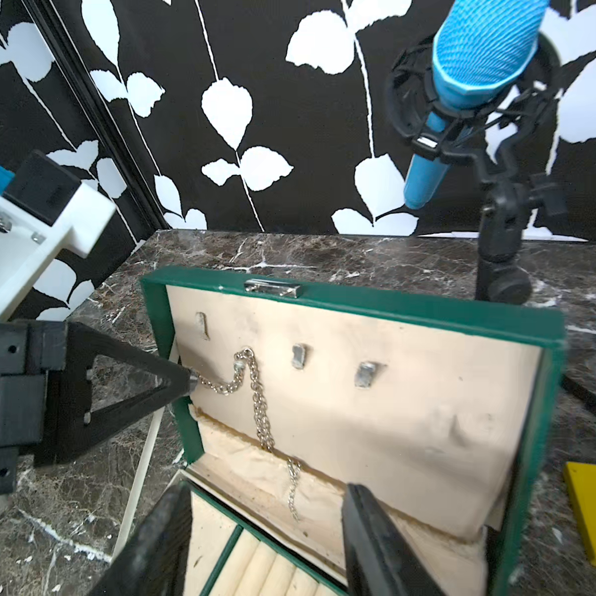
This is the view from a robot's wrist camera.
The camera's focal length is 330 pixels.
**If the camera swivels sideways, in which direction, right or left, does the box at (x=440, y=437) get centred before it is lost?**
right

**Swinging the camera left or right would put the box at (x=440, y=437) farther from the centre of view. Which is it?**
left

